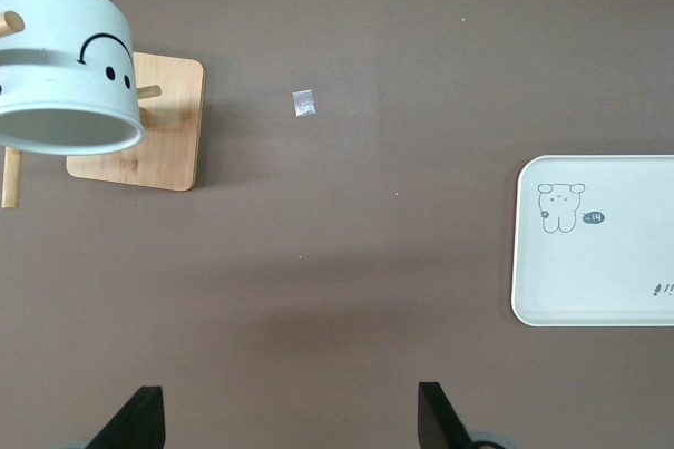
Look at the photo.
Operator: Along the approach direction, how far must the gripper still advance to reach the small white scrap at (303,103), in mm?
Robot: 391 millimetres along the approach axis.
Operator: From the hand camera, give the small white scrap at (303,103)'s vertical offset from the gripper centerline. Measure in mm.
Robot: About 188 millimetres up.
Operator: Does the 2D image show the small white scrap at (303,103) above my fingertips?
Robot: Yes.
